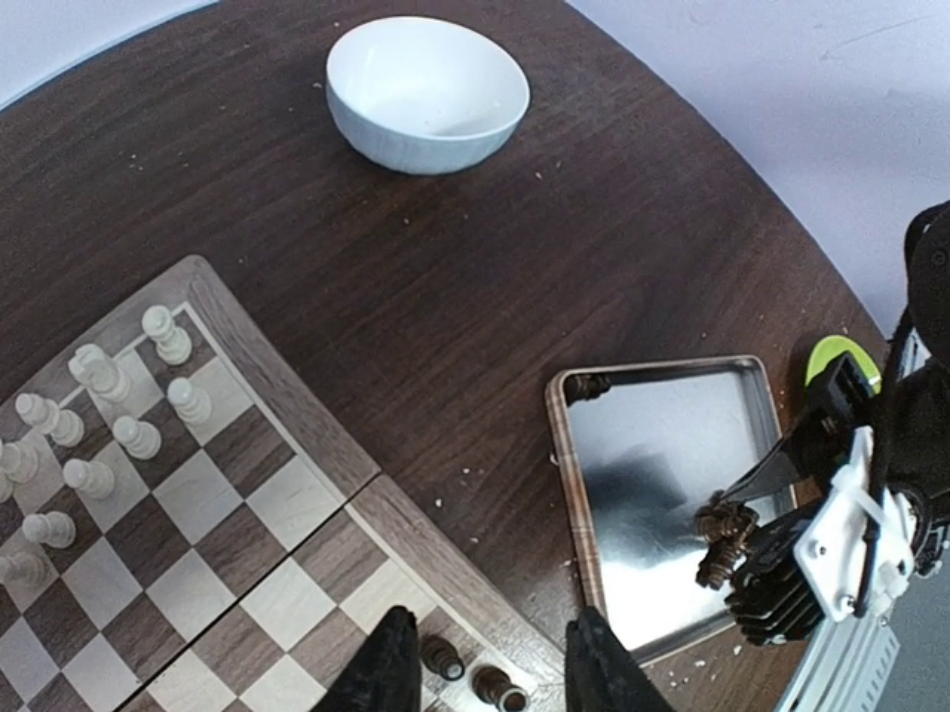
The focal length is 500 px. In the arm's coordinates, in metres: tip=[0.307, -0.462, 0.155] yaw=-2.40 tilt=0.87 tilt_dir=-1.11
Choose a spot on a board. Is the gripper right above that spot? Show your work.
Board: pixel (205, 525)
Going straight down, the gripper lands at: (408, 597)
Gap right in the image ≈ -0.088 m
Gap up in the image ≈ 0.022 m
Image right, in the arm's axes = (cos(yaw), sin(yaw)) = (cos(-2.40), sin(-2.40)) = (-0.737, -0.675)
Image up, in the arm's axes = (-sin(yaw), cos(yaw)) = (0.675, -0.737)
Move = gap right × image right + gap up × image up = -0.088 × (-0.737, -0.675) + 0.022 × (0.675, -0.737) = (0.080, 0.043) m
Target = tip + move = (0.307, -0.462) + (0.080, 0.043) = (0.387, -0.419) m
Length of the move = √(0.080² + 0.043²) = 0.091 m
Lined up (within 0.02 m)? 0.091 ≥ 0.02, so no
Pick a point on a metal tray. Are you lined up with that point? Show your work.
Metal tray: pixel (644, 451)
Going straight down, the gripper lands at: (408, 597)
Gap right in the image ≈ 0.138 m
Gap up in the image ≈ 0.080 m
Image right, in the arm's axes = (cos(yaw), sin(yaw)) = (cos(-2.40), sin(-2.40)) = (-0.737, -0.675)
Image up, in the arm's axes = (-sin(yaw), cos(yaw)) = (0.675, -0.737)
Move = gap right × image right + gap up × image up = 0.138 × (-0.737, -0.675) + 0.080 × (0.675, -0.737) = (-0.048, -0.152) m
Target = tip + move = (0.307, -0.462) + (-0.048, -0.152) = (0.259, -0.614) m
Length of the move = √((-0.048)² + (-0.152)²) = 0.159 m
Lined up (within 0.02 m)? 0.159 ≥ 0.02, so no
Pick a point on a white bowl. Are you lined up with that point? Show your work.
White bowl: pixel (426, 97)
Going straight down, the gripper lands at: (408, 597)
Gap right in the image ≈ -0.014 m, ignoring height (the point only appears right of the landing spot because of the viewpoint)
Gap up in the image ≈ 0.295 m
Image right, in the arm's axes = (cos(yaw), sin(yaw)) = (cos(-2.40), sin(-2.40)) = (-0.737, -0.675)
Image up, in the arm's axes = (-sin(yaw), cos(yaw)) = (0.675, -0.737)
Move = gap right × image right + gap up × image up = -0.014 × (-0.737, -0.675) + 0.295 × (0.675, -0.737) = (0.209, -0.208) m
Target = tip + move = (0.307, -0.462) + (0.209, -0.208) = (0.516, -0.670) m
Length of the move = √(0.209² + (-0.208)²) = 0.295 m
Lined up (within 0.02 m)? 0.295 ≥ 0.02, so no
